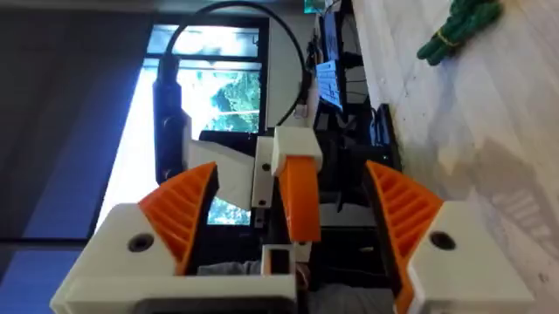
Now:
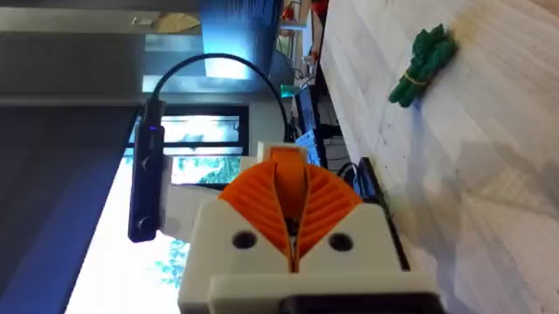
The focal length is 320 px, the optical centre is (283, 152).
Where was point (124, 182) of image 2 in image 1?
[145, 94]
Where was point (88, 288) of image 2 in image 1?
[120, 190]
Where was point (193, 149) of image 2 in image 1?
[211, 63]
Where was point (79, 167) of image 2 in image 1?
[99, 77]
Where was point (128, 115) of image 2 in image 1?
[144, 23]
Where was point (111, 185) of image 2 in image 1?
[132, 96]
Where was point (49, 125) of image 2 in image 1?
[65, 31]
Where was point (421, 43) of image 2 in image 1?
[461, 2]
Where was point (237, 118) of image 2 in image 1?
[256, 31]
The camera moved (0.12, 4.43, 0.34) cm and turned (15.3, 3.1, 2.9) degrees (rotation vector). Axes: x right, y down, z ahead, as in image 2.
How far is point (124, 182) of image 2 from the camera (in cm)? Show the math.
Same point in image 1: (145, 94)
Lens distortion: small
Without the rotation = (145, 94) rotated by (-15.3, -3.1, -2.9) degrees = (125, 187)
Parallax in y = 187 − 182 = 5 px, too small to triangulate
Depth ≈ 271.3 cm
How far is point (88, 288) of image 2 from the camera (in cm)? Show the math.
Same point in image 1: (120, 190)
Lens distortion: small
Without the rotation = (120, 190) rotated by (-15.3, -3.1, -2.9) degrees = (88, 294)
Parallax in y = 294 − 288 = 6 px, too small to triangulate
Depth ≈ 220.8 cm
